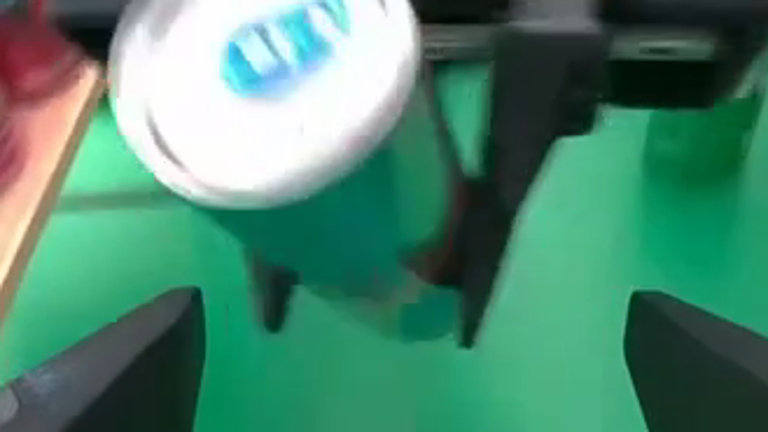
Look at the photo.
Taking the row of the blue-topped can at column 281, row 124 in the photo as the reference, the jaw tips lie below it.
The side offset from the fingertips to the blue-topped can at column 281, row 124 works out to 2.0 cm left.
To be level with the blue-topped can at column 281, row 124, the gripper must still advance 1.8 cm.
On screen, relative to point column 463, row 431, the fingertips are higher.
